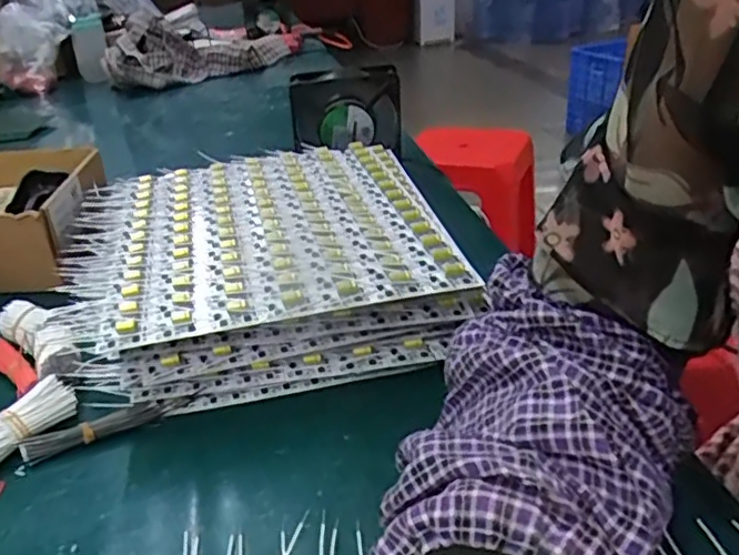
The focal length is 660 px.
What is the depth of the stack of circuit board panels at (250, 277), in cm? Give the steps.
Endpoints: (70, 377), (487, 300)
Actual span ≈ 34.9 cm
Span in the image = √((487 − 70)² + (377 − 300)²) = 424 px
Depth = focal length × actual span ÷ span in the image = 660 × 34.9 ÷ 424 = 54.3 cm
